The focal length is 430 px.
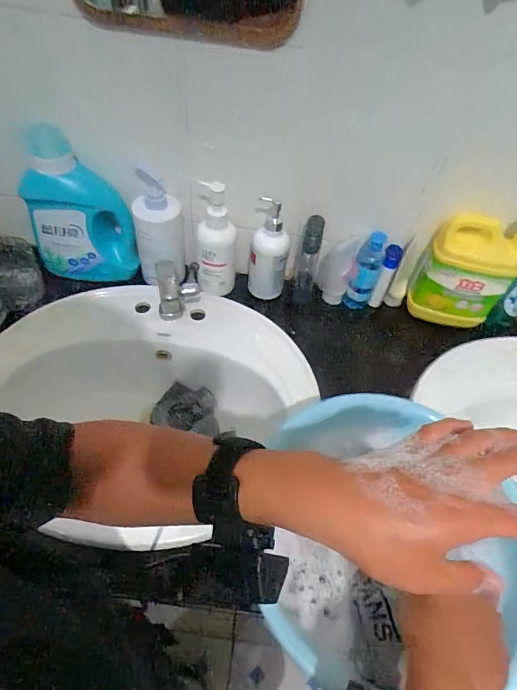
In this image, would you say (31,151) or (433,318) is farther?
(433,318)

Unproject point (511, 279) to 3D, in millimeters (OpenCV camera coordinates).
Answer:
(421, -110, 713)

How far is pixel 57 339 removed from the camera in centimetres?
74.4

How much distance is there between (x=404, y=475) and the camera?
0.889 feet

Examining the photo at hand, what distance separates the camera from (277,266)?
77.6cm

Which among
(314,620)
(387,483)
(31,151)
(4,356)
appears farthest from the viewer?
(4,356)

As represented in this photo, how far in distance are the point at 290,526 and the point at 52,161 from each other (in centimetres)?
64.9

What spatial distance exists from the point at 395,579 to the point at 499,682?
18.7 cm

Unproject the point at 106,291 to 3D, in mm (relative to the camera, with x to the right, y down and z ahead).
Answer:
(-279, -99, 789)

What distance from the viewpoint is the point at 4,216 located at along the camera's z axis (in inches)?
36.96

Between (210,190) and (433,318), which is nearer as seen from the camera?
(210,190)

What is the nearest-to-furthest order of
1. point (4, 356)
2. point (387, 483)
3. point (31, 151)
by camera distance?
1. point (387, 483)
2. point (31, 151)
3. point (4, 356)

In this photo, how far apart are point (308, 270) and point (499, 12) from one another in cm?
43.3

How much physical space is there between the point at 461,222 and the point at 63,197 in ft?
2.107

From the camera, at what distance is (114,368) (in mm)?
781

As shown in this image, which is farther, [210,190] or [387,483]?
[210,190]

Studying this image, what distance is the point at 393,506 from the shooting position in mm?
255

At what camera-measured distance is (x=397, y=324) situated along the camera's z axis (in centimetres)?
89.0

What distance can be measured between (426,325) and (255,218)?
1.345 feet

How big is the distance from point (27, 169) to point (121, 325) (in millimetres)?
285

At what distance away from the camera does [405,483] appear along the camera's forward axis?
0.266m

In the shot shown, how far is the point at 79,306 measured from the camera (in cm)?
75.9

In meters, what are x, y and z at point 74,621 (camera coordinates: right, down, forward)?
(-0.187, 0.281, 0.435)
